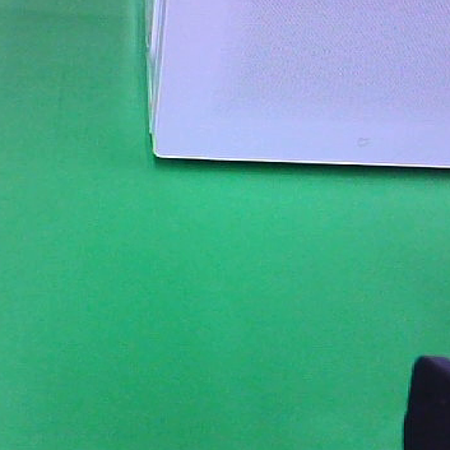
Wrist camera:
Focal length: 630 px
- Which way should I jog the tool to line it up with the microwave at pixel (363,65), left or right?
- Right, judging by the image.
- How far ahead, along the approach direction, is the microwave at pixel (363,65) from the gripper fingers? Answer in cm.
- 37.8 cm forward.
